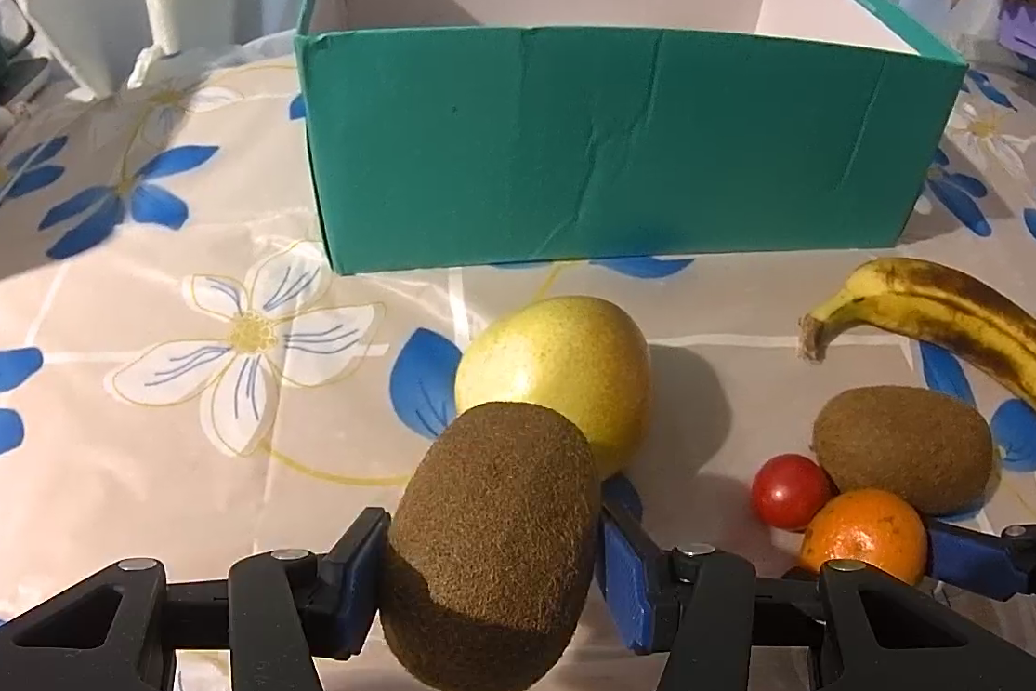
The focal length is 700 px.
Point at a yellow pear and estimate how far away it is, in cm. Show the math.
Pixel: (576, 356)
Edges: (482, 333), (649, 410)
Span in the image = √((649 - 482)² + (410 - 333)²) = 184 px
Real span ≈ 5.5 cm
Depth = focal length · real span / span in the image = 700 · 5.5 / 184 = 20.9 cm
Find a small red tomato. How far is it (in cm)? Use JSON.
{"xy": [788, 491], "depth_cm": 20.5}
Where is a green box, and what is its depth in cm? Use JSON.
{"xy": [524, 84], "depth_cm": 22.9}
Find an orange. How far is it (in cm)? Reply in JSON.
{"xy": [865, 524], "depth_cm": 17.9}
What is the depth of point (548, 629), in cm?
11.9
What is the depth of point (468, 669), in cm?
11.6
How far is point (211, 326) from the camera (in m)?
0.272
